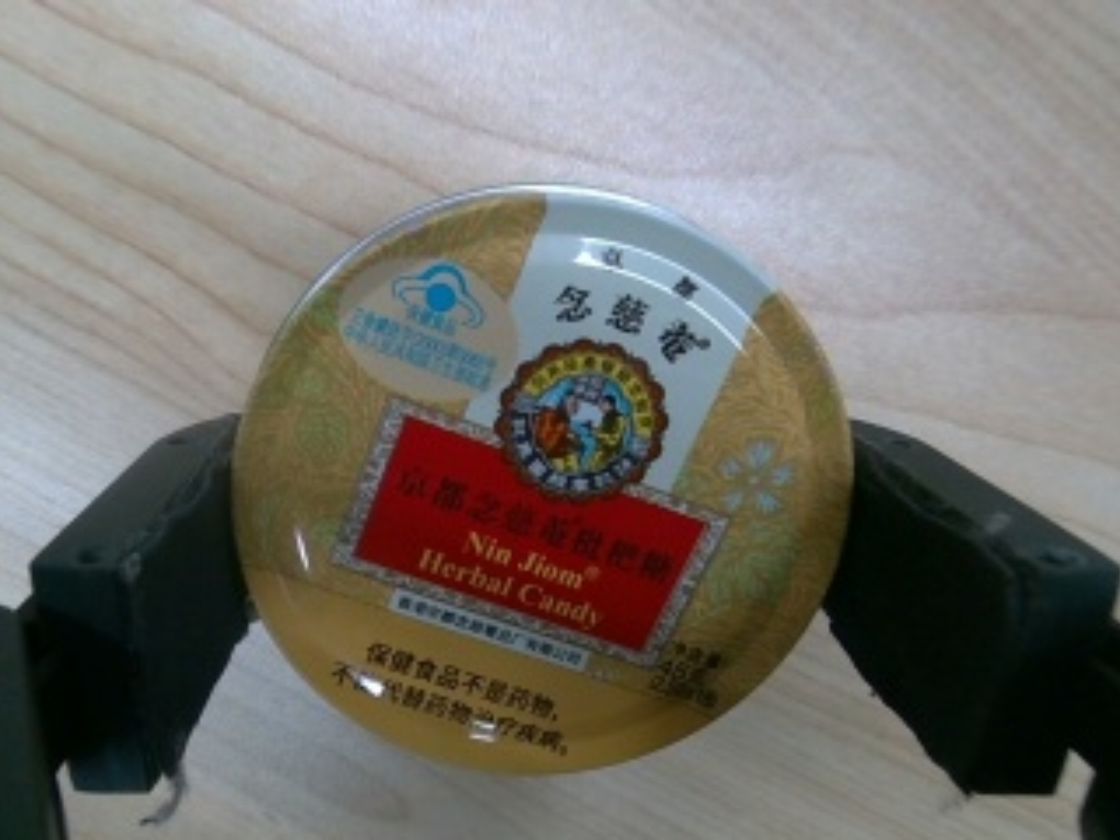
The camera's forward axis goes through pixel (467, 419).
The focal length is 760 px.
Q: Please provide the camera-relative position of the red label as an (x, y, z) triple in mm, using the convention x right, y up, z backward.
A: (11, -14, -75)
